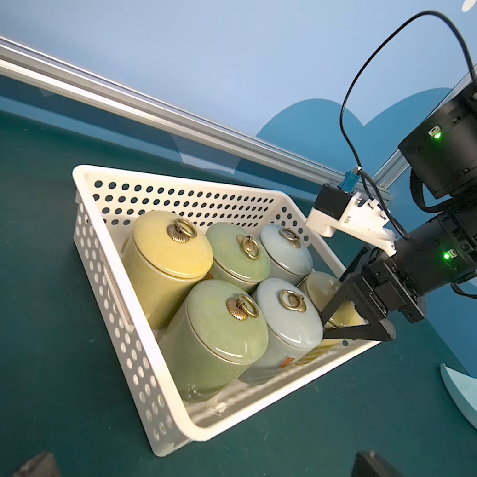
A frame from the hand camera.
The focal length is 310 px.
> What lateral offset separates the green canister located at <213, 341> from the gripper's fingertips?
Right 0.5 centimetres.
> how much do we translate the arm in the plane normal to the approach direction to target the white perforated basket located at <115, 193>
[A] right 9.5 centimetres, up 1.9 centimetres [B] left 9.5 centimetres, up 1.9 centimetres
[B] left 9.5 centimetres, up 1.9 centimetres
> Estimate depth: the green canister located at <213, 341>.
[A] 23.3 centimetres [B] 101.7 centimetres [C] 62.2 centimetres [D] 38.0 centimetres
[A] 23.3 centimetres
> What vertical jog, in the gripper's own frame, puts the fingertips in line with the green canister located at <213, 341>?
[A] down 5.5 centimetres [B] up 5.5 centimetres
[A] down 5.5 centimetres
